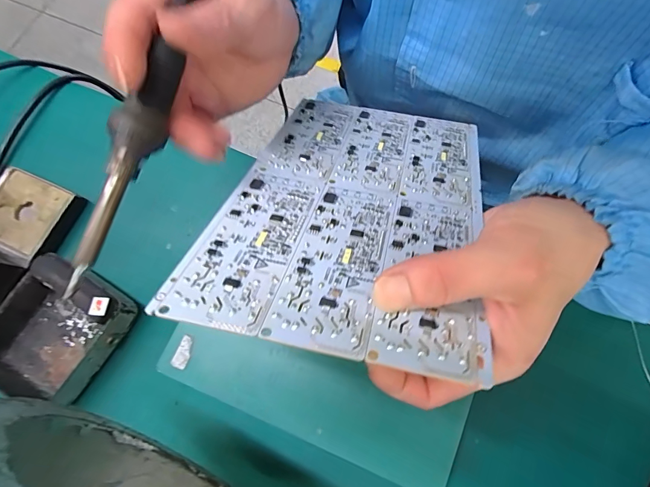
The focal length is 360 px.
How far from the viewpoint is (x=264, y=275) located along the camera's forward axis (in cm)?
16.3

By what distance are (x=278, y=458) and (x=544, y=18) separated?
327 millimetres

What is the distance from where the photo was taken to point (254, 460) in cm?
25.8

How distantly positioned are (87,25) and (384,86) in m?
1.639

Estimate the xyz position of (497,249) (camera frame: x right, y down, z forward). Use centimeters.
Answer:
(6.3, 0.2, 12.7)

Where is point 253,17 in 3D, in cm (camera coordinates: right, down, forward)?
(-3.4, -11.1, 18.7)

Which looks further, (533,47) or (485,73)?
(485,73)

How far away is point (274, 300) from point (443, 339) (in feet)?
0.233

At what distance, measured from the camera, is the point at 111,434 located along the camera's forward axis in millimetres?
205

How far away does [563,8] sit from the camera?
7.56 inches

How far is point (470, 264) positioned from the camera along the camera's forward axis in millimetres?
130

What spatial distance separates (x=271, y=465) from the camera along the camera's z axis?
25.5 centimetres

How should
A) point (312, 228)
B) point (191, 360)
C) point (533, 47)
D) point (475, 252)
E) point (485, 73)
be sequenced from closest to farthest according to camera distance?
point (475, 252) → point (312, 228) → point (533, 47) → point (485, 73) → point (191, 360)

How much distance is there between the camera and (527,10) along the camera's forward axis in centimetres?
19.9

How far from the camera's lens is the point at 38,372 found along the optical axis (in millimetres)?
295

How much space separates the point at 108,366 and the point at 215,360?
0.085m

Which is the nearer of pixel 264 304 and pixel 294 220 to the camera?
pixel 264 304

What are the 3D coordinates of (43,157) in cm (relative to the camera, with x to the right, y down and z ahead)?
(-26.6, -8.1, 37.9)

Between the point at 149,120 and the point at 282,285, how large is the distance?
0.097 metres

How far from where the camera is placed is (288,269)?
16.6cm

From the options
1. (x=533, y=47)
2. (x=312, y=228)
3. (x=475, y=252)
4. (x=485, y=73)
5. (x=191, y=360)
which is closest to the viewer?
(x=475, y=252)

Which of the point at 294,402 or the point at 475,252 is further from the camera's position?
the point at 294,402
